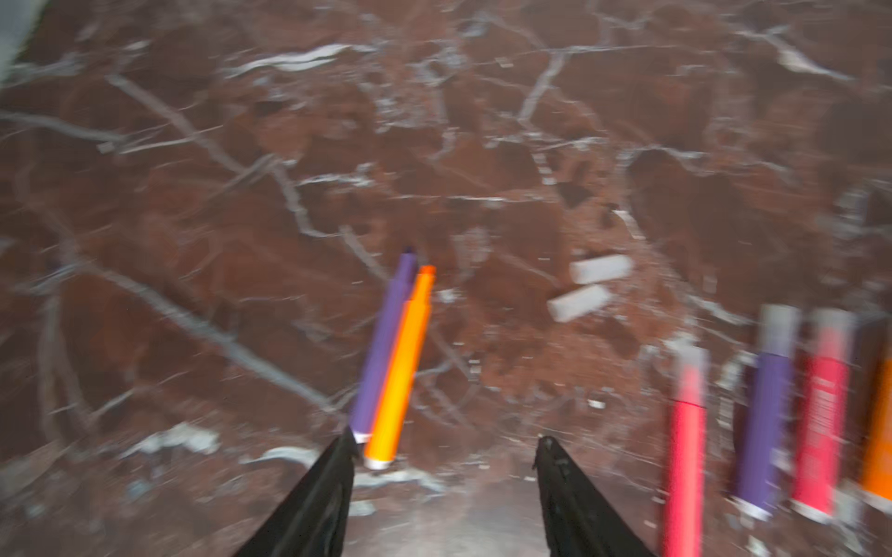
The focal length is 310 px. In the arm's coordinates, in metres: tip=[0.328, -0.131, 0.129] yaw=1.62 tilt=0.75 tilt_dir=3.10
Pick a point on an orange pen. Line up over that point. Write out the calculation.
Orange pen: at (410, 339)
Going straight down, the gripper lands at: (426, 411)
Offset right in the image ≈ -0.011 m
Offset up in the image ≈ 0.044 m
Image right, in the arm's axes = (cos(yaw), sin(yaw)) = (cos(1.62), sin(1.62)) = (-0.049, 0.999)
Image up, in the arm's axes = (-sin(yaw), cos(yaw)) = (-0.999, -0.049)
Move = offset right × image right + offset up × image up = -0.011 × (-0.049, 0.999) + 0.044 × (-0.999, -0.049) = (-0.043, -0.013) m
Target = tip + move = (0.328, -0.131) + (-0.043, -0.013) = (0.285, -0.144) m
Length of the move = √((-0.043)² + (-0.013)²) = 0.045 m
Lined up already (within 0.02 m)? 0.045 ≥ 0.02, so no
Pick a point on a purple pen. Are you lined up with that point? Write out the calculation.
Purple pen: at (376, 366)
Going straight down, the gripper lands at: (426, 411)
Offset right in the image ≈ -0.033 m
Offset up in the image ≈ 0.028 m
Image right, in the arm's axes = (cos(yaw), sin(yaw)) = (cos(1.62), sin(1.62)) = (-0.049, 0.999)
Image up, in the arm's axes = (-sin(yaw), cos(yaw)) = (-0.999, -0.049)
Move = offset right × image right + offset up × image up = -0.033 × (-0.049, 0.999) + 0.028 × (-0.999, -0.049) = (-0.026, -0.034) m
Target = tip + move = (0.328, -0.131) + (-0.026, -0.034) = (0.302, -0.165) m
Length of the move = √((-0.026)² + (-0.034)²) = 0.043 m
Lined up (within 0.02 m)? 0.043 ≥ 0.02, so no
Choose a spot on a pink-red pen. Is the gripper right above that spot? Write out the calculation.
Pink-red pen: at (689, 412)
Going straight down, the gripper lands at: (426, 411)
Offset right in the image ≈ 0.173 m
Offset up in the image ≈ -0.003 m
Image right, in the arm's axes = (cos(yaw), sin(yaw)) = (cos(1.62), sin(1.62)) = (-0.049, 0.999)
Image up, in the arm's axes = (-sin(yaw), cos(yaw)) = (-0.999, -0.049)
Move = offset right × image right + offset up × image up = 0.173 × (-0.049, 0.999) + (-0.003) × (-0.999, -0.049) = (-0.005, 0.173) m
Target = tip + move = (0.328, -0.131) + (-0.005, 0.173) = (0.323, 0.042) m
Length of the move = √((-0.005)² + 0.173²) = 0.173 m
Lined up (within 0.02 m)? 0.173 ≥ 0.02, so no
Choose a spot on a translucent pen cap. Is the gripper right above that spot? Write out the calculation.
Translucent pen cap: at (778, 320)
Going straight down, the gripper lands at: (426, 411)
Offset right in the image ≈ 0.255 m
Offset up in the image ≈ 0.056 m
Image right, in the arm's axes = (cos(yaw), sin(yaw)) = (cos(1.62), sin(1.62)) = (-0.049, 0.999)
Image up, in the arm's axes = (-sin(yaw), cos(yaw)) = (-0.999, -0.049)
Move = offset right × image right + offset up × image up = 0.255 × (-0.049, 0.999) + 0.056 × (-0.999, -0.049) = (-0.068, 0.252) m
Target = tip + move = (0.328, -0.131) + (-0.068, 0.252) = (0.260, 0.121) m
Length of the move = √((-0.068)² + 0.252²) = 0.261 m
Lined up (within 0.02 m)? 0.261 ≥ 0.02, so no
